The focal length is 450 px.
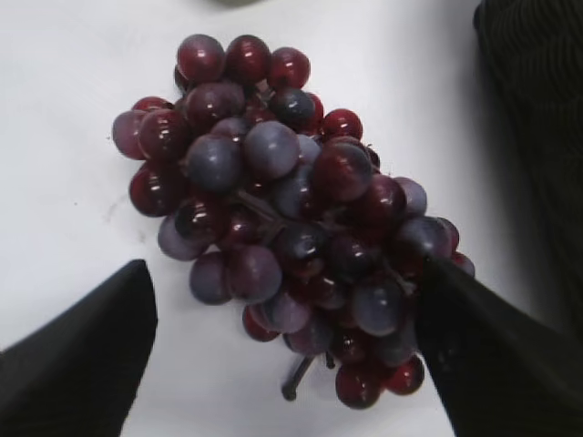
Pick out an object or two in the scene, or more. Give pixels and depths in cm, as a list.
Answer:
- grape [283, 218]: 14.7 cm

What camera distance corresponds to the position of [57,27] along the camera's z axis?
0.20m

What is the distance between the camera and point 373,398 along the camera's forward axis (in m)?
0.16

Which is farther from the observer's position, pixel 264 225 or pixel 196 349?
pixel 196 349

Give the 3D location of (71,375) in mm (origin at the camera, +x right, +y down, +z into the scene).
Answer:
(-38, 30, 77)

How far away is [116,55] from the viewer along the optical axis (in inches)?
7.82

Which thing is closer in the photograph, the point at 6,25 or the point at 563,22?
the point at 563,22

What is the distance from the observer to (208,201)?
14.5cm

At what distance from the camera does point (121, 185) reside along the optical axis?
198mm

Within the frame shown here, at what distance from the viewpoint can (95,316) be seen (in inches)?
3.50

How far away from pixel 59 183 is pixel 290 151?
118mm

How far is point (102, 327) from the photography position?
0.09 m

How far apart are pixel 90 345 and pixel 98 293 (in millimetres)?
16

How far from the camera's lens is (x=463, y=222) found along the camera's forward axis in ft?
0.69

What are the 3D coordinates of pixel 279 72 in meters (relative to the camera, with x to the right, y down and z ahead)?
(-0.006, -0.052, 0.178)

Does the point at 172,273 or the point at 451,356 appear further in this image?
the point at 172,273

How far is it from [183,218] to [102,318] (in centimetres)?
5.7
